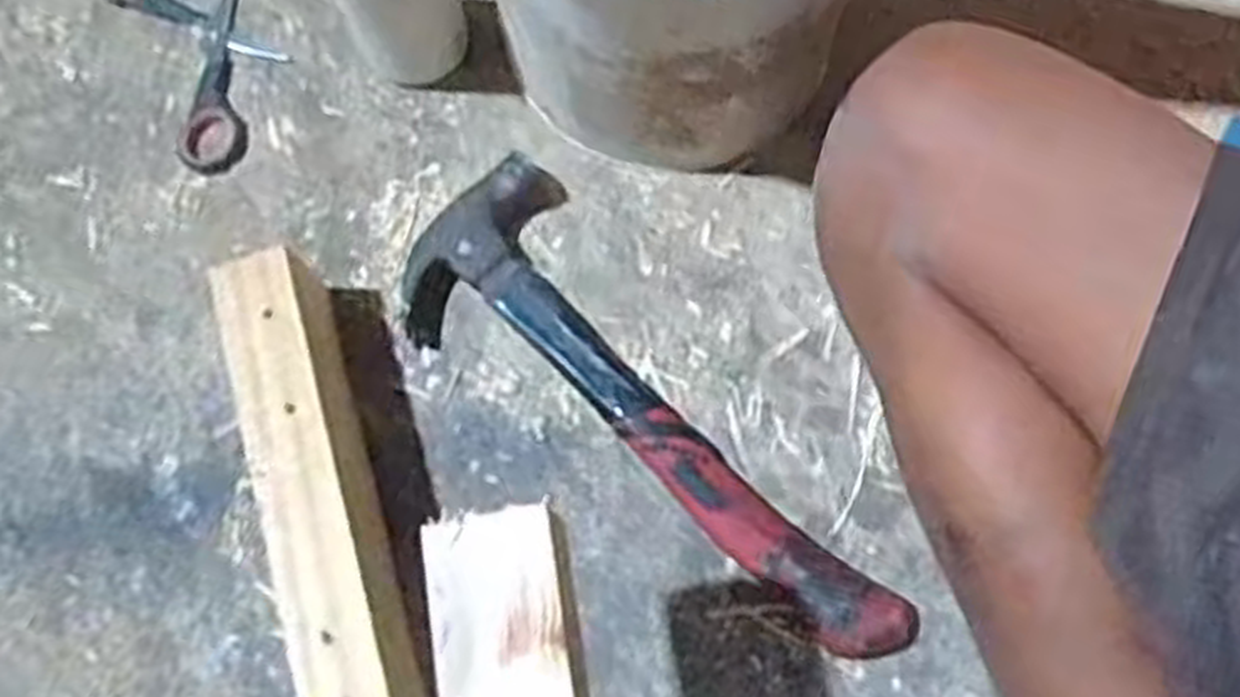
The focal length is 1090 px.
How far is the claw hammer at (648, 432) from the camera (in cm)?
50.6
